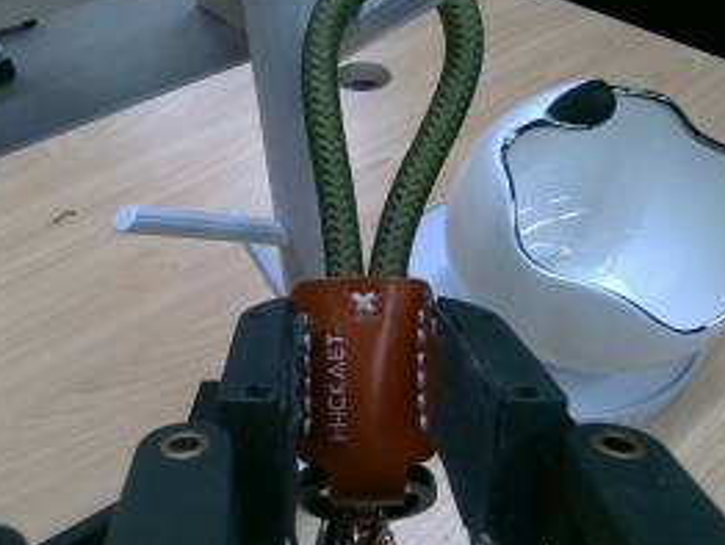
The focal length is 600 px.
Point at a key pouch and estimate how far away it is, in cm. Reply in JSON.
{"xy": [366, 347], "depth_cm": 9.7}
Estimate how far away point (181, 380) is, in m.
0.31
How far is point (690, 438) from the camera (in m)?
0.28
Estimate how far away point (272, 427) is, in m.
0.07
